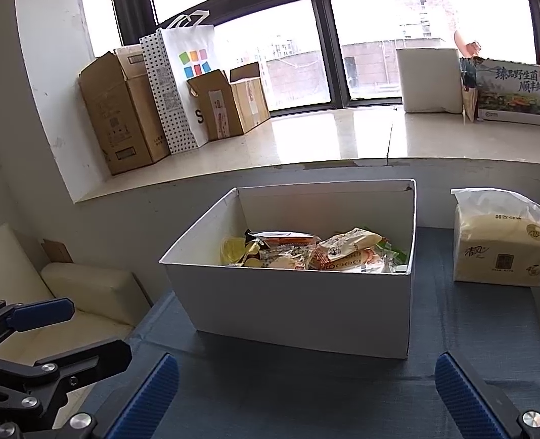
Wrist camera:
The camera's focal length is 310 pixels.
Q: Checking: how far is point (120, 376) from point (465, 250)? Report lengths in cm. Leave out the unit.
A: 50
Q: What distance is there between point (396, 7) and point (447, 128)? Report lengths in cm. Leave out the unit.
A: 52
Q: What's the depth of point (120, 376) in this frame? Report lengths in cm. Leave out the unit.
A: 36
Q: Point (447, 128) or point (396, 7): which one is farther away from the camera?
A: point (396, 7)
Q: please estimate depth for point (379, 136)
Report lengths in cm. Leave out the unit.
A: 58
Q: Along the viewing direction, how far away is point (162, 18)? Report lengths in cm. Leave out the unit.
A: 105
